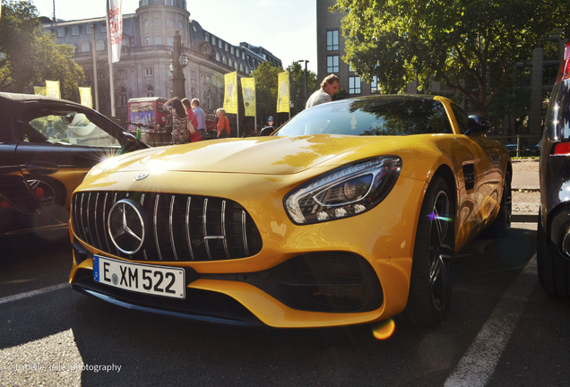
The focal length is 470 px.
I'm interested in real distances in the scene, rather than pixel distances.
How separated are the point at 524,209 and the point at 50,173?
211 inches

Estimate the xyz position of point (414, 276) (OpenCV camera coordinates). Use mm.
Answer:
(571, 365, 2068)

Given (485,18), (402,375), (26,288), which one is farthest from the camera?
(485,18)

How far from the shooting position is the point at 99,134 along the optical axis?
14.8 ft

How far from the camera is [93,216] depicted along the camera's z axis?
7.77 feet

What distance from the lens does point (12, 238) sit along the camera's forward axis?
3.47m

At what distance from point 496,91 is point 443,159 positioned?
69.6ft

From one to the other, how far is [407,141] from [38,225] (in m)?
2.85

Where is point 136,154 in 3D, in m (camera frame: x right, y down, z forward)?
(-0.91, -0.24, 2.88)

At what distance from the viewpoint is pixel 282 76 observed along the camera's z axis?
88.1 feet

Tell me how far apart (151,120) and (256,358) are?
32.5 metres

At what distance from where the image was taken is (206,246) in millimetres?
2012

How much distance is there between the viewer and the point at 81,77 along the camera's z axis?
43375mm

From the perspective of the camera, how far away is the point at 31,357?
6.78ft

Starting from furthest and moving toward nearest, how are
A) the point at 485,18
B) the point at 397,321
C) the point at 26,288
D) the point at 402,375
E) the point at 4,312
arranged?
the point at 485,18, the point at 26,288, the point at 4,312, the point at 397,321, the point at 402,375

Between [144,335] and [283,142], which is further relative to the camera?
[283,142]

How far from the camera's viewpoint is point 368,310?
1.92 meters

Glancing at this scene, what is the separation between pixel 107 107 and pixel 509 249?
6721cm

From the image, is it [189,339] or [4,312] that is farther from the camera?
[4,312]

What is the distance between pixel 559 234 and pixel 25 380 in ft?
7.91

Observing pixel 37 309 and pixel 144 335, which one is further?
pixel 37 309

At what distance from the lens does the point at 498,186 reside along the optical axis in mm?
3971

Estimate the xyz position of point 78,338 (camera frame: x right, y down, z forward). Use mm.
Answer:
(-998, 699, 2268)
